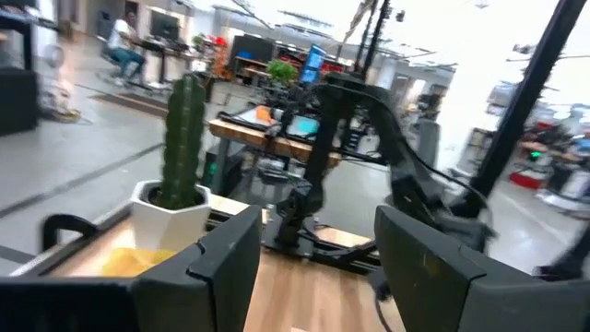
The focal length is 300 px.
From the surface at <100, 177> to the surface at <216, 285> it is 292 centimeters.
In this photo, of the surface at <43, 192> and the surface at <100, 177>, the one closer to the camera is the surface at <43, 192>.
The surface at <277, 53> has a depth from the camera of 523 centimeters.
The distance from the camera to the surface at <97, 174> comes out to 251 centimeters.
